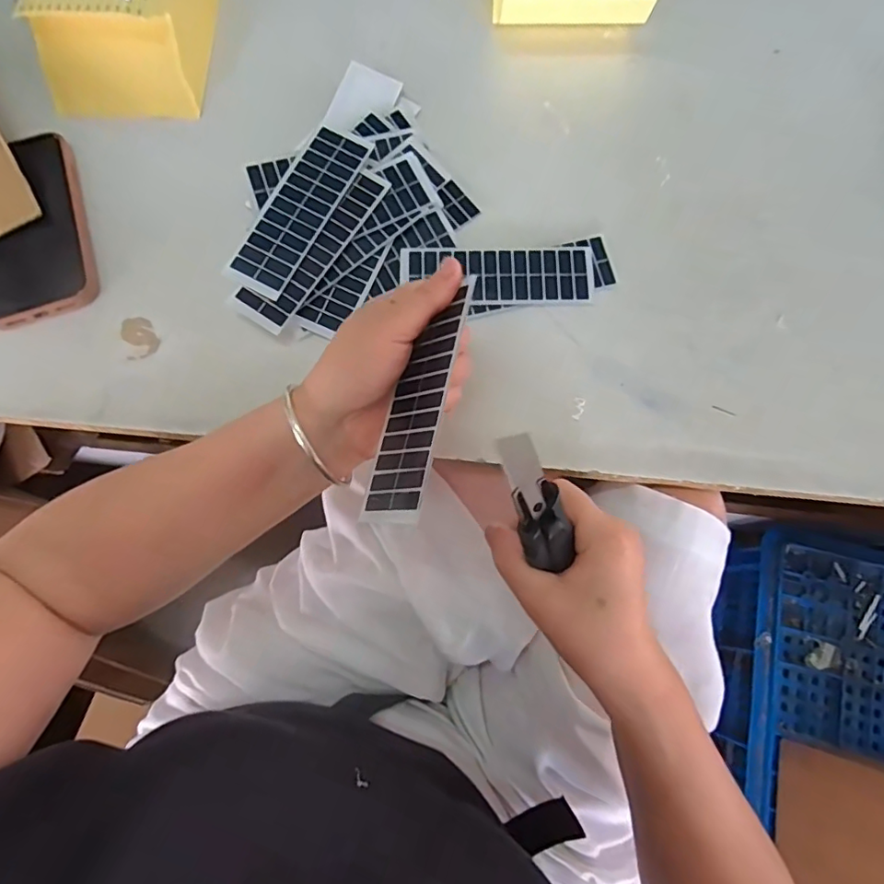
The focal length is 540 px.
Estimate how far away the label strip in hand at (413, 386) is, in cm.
28.2
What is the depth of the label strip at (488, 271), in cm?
38.5
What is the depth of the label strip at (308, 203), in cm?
37.9
